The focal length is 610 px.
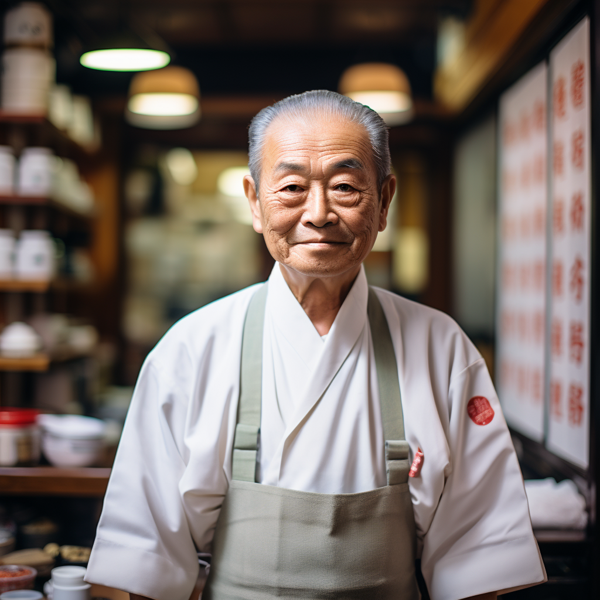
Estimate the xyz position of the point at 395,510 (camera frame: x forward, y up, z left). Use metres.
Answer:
(1.40, -0.48, -0.22)

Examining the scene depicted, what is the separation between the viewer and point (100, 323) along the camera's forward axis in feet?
16.6

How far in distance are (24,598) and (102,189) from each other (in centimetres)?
371

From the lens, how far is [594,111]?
2.10m

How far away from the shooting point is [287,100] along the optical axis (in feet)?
4.64

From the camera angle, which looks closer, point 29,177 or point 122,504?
point 122,504

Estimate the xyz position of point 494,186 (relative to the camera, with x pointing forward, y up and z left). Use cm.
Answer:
(374, 69, -118)

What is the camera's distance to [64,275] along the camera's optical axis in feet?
11.9

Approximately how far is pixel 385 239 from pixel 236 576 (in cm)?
398

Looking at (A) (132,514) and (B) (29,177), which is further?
(B) (29,177)

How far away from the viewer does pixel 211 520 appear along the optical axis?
1.46 m

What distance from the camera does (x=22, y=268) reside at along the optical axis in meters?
3.07

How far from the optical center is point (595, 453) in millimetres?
2111

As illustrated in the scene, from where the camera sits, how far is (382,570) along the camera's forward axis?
138 cm

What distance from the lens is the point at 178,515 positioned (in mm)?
1426

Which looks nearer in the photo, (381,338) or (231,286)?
(381,338)

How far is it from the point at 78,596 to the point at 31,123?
2.28m

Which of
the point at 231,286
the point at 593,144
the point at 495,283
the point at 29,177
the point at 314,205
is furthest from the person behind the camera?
the point at 231,286

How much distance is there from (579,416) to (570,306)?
44 centimetres

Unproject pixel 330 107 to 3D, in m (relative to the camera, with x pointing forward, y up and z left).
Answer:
(1.39, 0.43, -0.07)

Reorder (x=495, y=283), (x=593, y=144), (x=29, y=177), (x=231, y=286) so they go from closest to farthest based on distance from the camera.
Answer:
(x=593, y=144) → (x=29, y=177) → (x=495, y=283) → (x=231, y=286)

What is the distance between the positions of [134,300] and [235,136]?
5.28 ft

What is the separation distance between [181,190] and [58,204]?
196 centimetres
